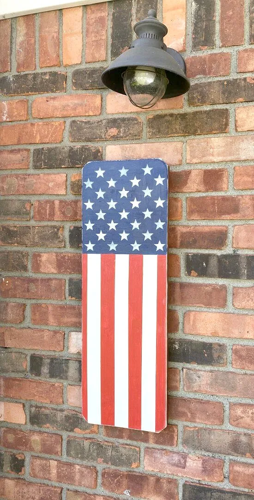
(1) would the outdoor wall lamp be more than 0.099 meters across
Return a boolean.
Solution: true
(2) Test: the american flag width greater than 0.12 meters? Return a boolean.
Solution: true
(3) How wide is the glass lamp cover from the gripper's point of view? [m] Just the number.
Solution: 0.10
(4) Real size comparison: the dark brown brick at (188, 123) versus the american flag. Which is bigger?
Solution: american flag
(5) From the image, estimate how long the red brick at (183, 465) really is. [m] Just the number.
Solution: 0.20
